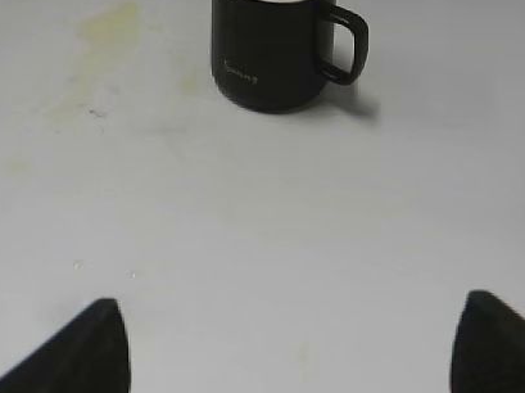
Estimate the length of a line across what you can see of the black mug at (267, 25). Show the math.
Physical size ~ 10.2 cm
Edge pixels: (212, 25), (366, 25)
Apparent size = 366 - 212 = 154 px
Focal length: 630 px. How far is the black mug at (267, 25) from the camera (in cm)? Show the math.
Depth = focal length * physical size / apparent size = 630 * 10.2 / 154 = 41.7 cm
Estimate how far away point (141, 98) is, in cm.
45.1
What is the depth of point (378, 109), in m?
0.461
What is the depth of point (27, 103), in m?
0.440
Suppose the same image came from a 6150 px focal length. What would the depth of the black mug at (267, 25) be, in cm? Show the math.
Depth = focal length * physical size / apparent size = 6150 * 10.2 / 154 = 407.3 cm
